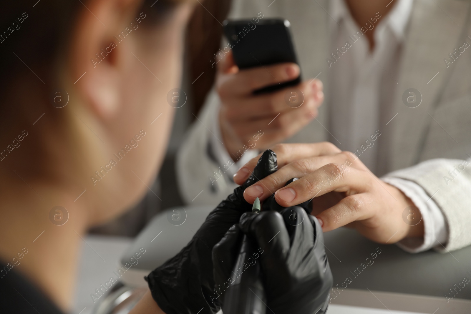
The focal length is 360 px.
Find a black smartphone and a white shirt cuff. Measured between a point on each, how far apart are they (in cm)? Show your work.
Black smartphone: at (261, 45), depth: about 39.1 cm
White shirt cuff: at (428, 217), depth: about 29.7 cm
Difference in the image plane: about 21.3 cm
Depth difference = 39.1 - 29.7 = 9.4 cm
Straight-line distance = sqrt(difference in the image plane^2 + depth difference^2) = sqrt(21.3^2 + 9.4^2) = 23.3 cm
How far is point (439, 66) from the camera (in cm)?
48.7
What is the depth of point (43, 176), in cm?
54.2
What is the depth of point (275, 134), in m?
0.50
